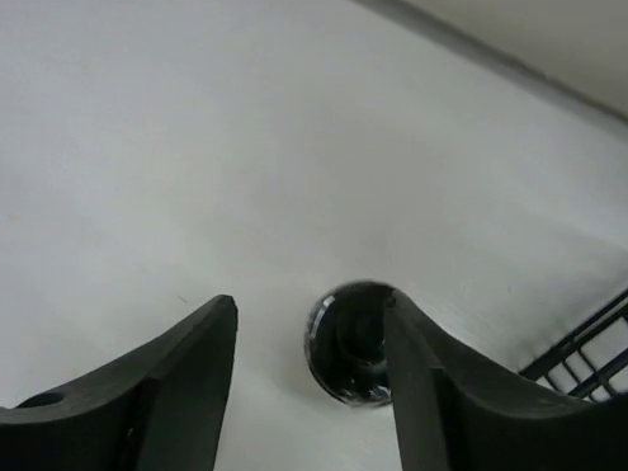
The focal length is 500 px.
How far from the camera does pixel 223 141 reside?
0.378 m

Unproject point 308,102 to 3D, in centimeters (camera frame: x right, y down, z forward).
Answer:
(-0.4, -10.1, 38.3)

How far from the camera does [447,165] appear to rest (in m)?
0.360

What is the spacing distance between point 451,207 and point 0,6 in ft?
1.355

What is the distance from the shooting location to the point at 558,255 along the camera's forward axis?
1.099ft

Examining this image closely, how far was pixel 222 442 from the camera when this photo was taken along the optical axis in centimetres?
31.8

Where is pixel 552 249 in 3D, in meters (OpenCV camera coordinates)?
(0.163, 0.010, 0.336)

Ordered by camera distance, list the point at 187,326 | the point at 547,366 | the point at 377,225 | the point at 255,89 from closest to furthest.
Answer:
the point at 187,326, the point at 547,366, the point at 377,225, the point at 255,89

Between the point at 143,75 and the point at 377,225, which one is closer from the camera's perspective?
the point at 377,225

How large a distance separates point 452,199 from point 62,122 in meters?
0.303

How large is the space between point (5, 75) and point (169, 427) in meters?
0.427

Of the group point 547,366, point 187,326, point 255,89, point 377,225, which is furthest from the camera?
point 255,89

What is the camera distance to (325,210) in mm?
357

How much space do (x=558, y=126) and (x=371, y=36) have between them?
0.522ft

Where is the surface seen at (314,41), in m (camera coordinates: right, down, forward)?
(0.000, -0.154, 0.399)

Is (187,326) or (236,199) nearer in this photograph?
(187,326)

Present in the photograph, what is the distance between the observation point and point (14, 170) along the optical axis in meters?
0.386

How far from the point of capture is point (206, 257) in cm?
35.4

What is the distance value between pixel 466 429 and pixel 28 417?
2.12 inches

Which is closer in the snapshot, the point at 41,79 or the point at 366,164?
the point at 366,164

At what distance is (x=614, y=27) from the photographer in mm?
322

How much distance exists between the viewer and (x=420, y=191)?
0.356 meters

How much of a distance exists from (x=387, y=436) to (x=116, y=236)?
0.232 m
